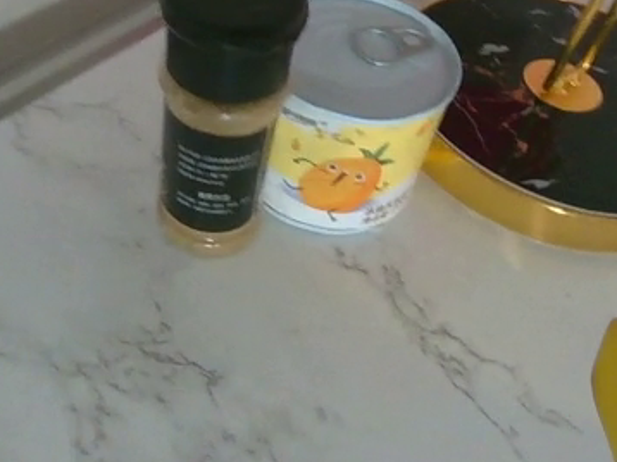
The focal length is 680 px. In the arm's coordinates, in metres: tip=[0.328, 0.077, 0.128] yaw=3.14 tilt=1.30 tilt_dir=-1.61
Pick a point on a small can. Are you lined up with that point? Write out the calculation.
Small can: at (364, 112)
Where the gripper would land if lowered vertically: below the picture
Offset right in the picture ≈ 0.041 m
Offset up in the picture ≈ 0.115 m
Picture right, in the arm's axes = (cos(yaw), sin(yaw)) = (cos(3.14), sin(3.14)) = (-1.000, 0.002)
Picture up, in the arm's axes = (-sin(yaw), cos(yaw)) = (-0.002, -1.000)
Move = offset right × picture right + offset up × picture up = 0.041 × (-1.000, 0.002) + 0.115 × (-0.002, -1.000) = (-0.041, -0.115) m
Goal = tip + move = (0.328, 0.077) + (-0.041, -0.115) = (0.287, -0.038) m
Distance to move = √((-0.041)² + (-0.115)²) = 0.122 m
Lined up (within 0.02 m)? 0.122 ≥ 0.02, so no
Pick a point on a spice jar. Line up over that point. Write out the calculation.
Spice jar: at (226, 97)
Where the gripper would land if lowered vertically: below the picture
Offset right in the picture ≈ -0.005 m
Offset up in the picture ≈ 0.096 m
Picture right, in the arm's axes = (cos(yaw), sin(yaw)) = (cos(3.14), sin(3.14)) = (-1.000, 0.002)
Picture up, in the arm's axes = (-sin(yaw), cos(yaw)) = (-0.002, -1.000)
Move = offset right × picture right + offset up × picture up = -0.005 × (-1.000, 0.002) + 0.096 × (-0.002, -1.000) = (0.005, -0.096) m
Goal = tip + move = (0.328, 0.077) + (0.005, -0.096) = (0.333, -0.019) m
Distance to move = √(0.005² + (-0.096)²) = 0.096 m
Lined up to begin with (within 0.02 m)? 0.096 ≥ 0.02, so no
